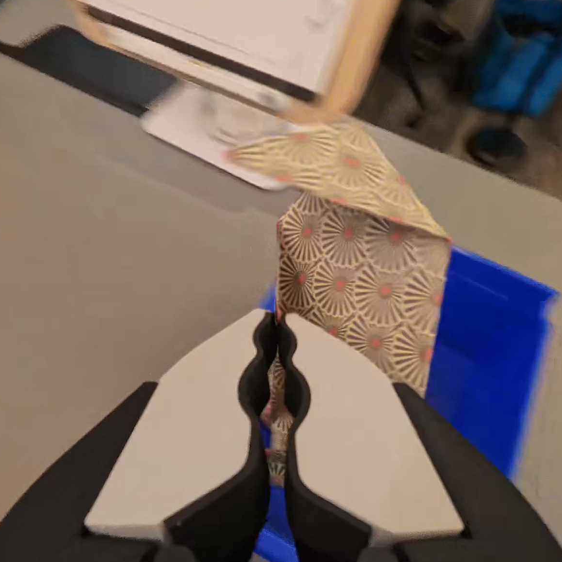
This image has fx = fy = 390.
What distance separates the folded paper at pixel x=360, y=267 from the camera?
=> It's 0.142 m away.
Which is farther from the spot the photo was taken from, the spot at pixel x=157, y=29 or the spot at pixel x=181, y=83?
=> Looks like the spot at pixel x=181, y=83.
From the camera, how far is the spot at pixel x=322, y=487?
=> Close to 0.064 m.
I need the actual distance from the folded paper at pixel x=360, y=267 to the spot at pixel x=157, y=29, not the on-screen one.
=> Roughly 0.425 m in a straight line.
